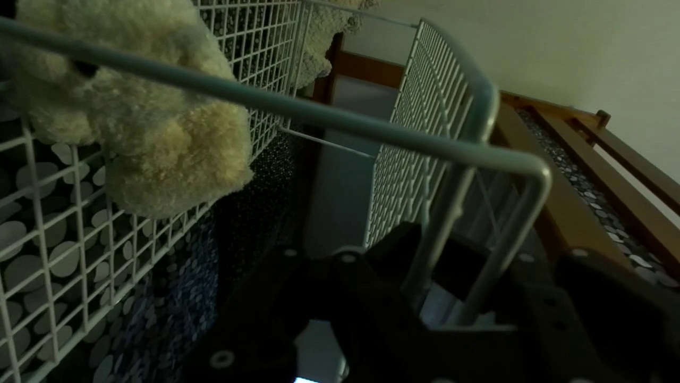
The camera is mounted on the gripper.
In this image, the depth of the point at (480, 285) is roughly 0.13 meters.
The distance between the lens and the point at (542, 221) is 0.63 meters.
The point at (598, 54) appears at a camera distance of 1.21 meters.
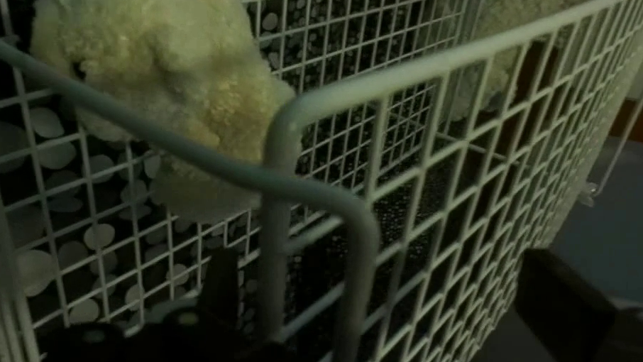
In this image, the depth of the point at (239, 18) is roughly 0.26 meters.
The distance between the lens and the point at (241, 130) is 0.26 meters.
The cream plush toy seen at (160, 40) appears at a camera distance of 0.19 meters.
